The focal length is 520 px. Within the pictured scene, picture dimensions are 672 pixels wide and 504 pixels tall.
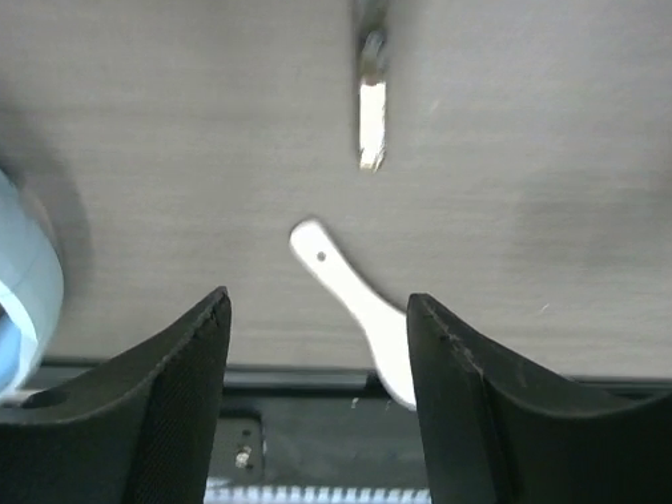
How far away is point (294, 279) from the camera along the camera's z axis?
28.9 centimetres

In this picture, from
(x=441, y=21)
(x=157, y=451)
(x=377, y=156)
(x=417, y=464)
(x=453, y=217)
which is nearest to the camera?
(x=157, y=451)

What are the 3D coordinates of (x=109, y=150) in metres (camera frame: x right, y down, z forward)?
(-0.106, -0.047, 0.241)

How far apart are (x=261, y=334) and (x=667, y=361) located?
0.255 m

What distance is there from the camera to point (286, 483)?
0.406 meters

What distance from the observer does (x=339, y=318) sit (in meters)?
0.307

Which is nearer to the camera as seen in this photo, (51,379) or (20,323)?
(20,323)

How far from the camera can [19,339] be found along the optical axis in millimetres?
254

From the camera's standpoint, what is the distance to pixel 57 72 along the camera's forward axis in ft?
0.717

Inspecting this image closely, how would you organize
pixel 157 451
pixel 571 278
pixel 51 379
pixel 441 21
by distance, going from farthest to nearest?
pixel 51 379
pixel 571 278
pixel 441 21
pixel 157 451

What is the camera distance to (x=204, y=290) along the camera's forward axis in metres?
0.294

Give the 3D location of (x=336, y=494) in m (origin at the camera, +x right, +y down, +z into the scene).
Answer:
(0.000, 0.190, 0.417)

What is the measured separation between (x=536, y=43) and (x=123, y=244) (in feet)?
0.724

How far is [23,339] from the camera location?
0.816 feet

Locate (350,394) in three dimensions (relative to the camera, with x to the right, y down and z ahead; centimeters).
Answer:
(1.0, 9.3, 34.8)

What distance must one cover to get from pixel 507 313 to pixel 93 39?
0.253m

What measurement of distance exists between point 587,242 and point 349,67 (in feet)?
0.517

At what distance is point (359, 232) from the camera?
270mm

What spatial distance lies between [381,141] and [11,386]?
0.226 metres

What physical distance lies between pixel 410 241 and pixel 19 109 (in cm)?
19.5

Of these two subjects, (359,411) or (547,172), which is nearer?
(547,172)

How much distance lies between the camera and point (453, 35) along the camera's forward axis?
211 millimetres

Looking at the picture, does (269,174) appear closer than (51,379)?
Yes
